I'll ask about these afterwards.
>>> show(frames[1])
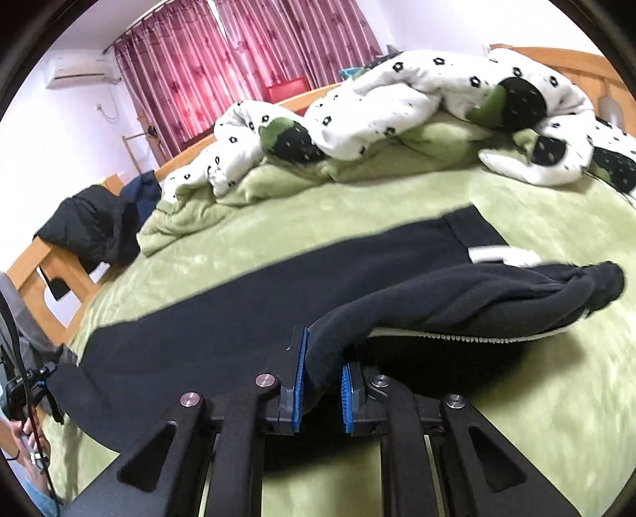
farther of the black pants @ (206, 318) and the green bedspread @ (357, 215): the green bedspread
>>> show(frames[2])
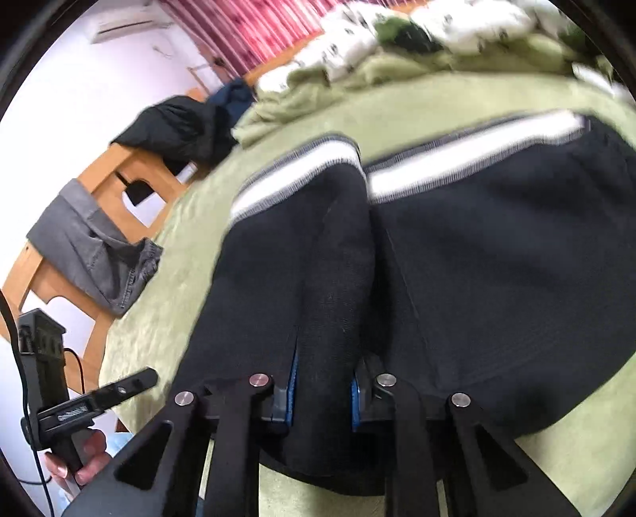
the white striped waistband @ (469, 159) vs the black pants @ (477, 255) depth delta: 1.3 in
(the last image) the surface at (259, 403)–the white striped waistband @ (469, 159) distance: 9.0 in
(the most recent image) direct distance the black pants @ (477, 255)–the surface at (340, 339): 4.2 in
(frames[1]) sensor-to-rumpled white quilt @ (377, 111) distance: 15.9 in
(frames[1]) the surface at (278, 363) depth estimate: 3.3 in
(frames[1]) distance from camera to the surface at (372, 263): 11.7 in
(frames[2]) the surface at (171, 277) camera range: 16.9 in
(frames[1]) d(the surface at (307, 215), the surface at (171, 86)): 92.8 in
